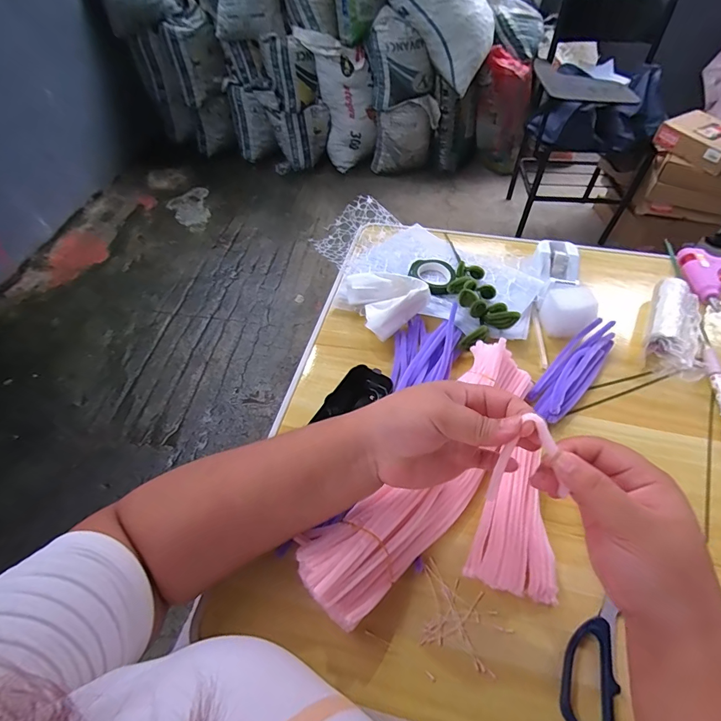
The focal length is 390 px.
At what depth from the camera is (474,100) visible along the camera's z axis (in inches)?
75.65

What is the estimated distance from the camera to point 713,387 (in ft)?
1.395

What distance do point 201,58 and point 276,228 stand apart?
2.753ft

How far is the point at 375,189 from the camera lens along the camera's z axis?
81.79 inches

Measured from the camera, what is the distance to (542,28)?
1870 millimetres

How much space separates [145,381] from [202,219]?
0.973m

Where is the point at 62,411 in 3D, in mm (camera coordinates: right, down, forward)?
(-1016, 173, 1345)

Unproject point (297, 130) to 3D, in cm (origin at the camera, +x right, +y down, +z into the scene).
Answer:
(-33.0, -119.9, 205.1)

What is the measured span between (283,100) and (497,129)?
3.572ft

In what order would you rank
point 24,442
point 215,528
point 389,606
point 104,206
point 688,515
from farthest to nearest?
1. point 104,206
2. point 24,442
3. point 389,606
4. point 215,528
5. point 688,515

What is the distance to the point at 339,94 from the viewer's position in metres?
1.939

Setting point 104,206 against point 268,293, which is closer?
point 268,293

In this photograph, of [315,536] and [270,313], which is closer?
[315,536]

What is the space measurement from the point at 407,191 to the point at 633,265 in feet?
5.442

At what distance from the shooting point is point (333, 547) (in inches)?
11.79

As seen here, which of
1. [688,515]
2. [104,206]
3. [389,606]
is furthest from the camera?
[104,206]

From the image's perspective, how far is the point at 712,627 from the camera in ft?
0.713

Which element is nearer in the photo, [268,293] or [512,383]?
[512,383]

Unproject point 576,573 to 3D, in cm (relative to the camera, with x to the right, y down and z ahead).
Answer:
(17.7, 17.5, 32.3)

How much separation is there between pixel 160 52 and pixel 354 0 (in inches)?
35.64

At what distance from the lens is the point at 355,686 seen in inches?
11.14

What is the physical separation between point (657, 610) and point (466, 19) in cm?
212.5

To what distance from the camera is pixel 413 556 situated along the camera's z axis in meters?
0.320
